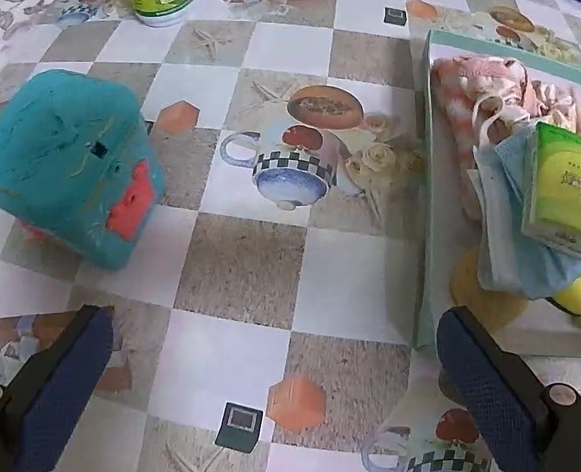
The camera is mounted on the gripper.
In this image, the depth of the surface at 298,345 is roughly 20.9 cm.
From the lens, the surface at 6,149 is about 15.3 cm away.
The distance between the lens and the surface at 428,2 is 32.4 cm.
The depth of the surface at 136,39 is 30.5 cm.
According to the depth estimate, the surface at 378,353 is 20.8 cm from the camera.
